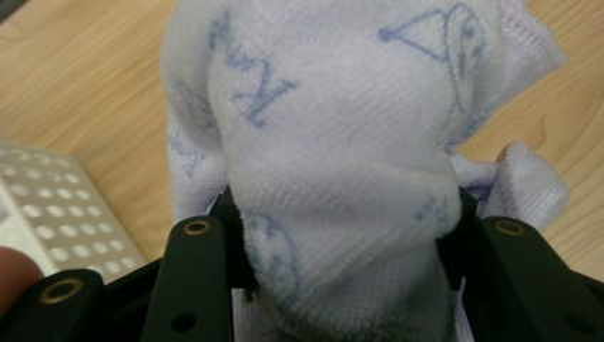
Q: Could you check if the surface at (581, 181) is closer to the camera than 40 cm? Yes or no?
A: Yes
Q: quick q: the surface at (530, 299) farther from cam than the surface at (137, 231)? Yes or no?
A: No
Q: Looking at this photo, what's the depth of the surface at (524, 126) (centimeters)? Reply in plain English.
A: The surface at (524, 126) sits about 21 cm away.
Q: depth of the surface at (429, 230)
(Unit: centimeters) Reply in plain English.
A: Maybe 7 cm.
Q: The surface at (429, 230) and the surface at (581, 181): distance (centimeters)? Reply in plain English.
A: Somewhere around 21 cm.
